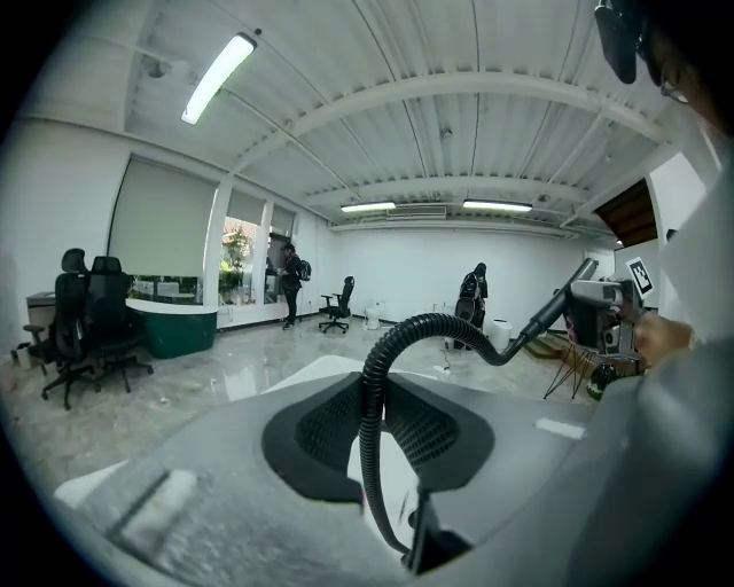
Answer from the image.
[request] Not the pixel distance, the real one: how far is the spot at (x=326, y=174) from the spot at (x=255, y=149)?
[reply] 1.21 m.
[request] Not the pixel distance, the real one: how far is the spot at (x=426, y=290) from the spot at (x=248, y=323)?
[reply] 3.79 m.
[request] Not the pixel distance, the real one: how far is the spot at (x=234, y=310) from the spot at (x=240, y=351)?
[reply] 0.99 m.
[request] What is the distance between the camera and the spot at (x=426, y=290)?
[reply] 3.88 m.
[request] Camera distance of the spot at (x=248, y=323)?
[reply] 2.85 m.
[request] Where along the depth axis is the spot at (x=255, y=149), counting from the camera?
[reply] 1.72 m.
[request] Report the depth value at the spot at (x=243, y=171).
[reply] 2.13 m.
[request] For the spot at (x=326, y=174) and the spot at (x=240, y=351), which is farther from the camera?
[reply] The spot at (x=326, y=174).
